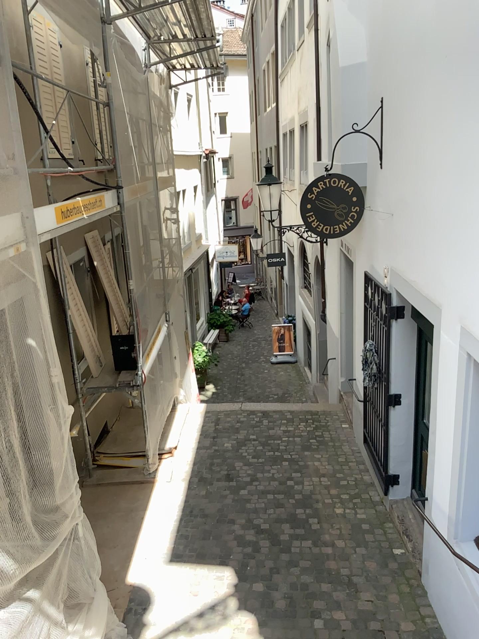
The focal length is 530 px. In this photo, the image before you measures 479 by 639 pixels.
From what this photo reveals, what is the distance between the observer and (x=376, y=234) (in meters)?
4.89

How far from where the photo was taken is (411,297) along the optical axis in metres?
4.21

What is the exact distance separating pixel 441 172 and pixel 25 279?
245 cm

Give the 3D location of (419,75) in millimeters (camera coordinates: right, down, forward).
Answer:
(1181, -1604, 3523)

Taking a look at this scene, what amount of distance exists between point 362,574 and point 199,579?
1.32 metres

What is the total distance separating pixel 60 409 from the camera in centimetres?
304

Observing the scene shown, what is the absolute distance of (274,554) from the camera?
464 centimetres

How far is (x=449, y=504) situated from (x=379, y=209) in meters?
2.52

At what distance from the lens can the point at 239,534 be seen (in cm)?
497

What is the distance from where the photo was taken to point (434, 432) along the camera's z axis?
350 centimetres

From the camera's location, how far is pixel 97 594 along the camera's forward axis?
3639 mm

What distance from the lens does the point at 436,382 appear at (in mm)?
3455

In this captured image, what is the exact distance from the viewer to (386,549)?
4.67 metres

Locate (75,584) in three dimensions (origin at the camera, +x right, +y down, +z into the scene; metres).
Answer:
(-1.07, 1.71, 3.43)

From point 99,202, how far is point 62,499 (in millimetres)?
2319

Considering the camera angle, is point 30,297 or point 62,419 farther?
point 62,419

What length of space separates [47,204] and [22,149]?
774mm

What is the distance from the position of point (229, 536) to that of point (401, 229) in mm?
3136

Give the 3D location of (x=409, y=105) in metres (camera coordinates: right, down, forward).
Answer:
(1.19, -1.50, 3.77)
